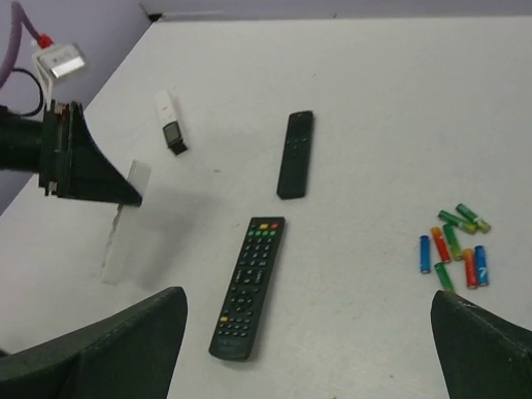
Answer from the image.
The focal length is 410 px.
A string stretched from the green cylindrical battery near [463, 210] to the black remote near [233, 337] would measure 28.6 centimeters.
The longest visible dimension of the black remote near [233, 337] is 17.9 centimeters.
